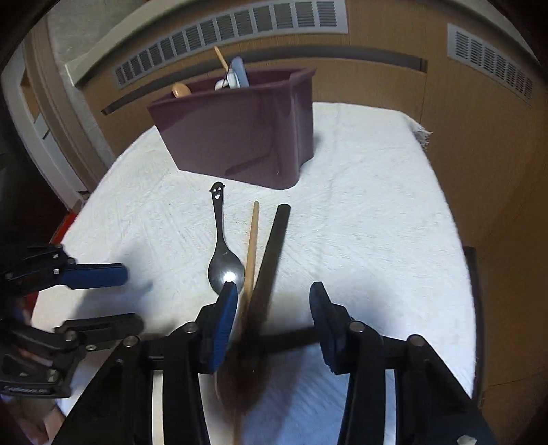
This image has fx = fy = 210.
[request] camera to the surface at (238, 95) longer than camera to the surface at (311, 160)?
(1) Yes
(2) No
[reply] 2
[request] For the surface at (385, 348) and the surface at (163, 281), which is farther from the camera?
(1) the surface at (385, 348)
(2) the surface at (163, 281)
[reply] 2
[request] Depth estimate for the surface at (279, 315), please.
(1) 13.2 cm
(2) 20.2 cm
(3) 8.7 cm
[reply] 1
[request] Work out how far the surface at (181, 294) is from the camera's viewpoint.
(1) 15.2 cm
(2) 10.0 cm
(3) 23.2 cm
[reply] 1
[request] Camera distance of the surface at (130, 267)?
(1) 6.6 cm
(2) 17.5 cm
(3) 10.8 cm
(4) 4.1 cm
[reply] 2
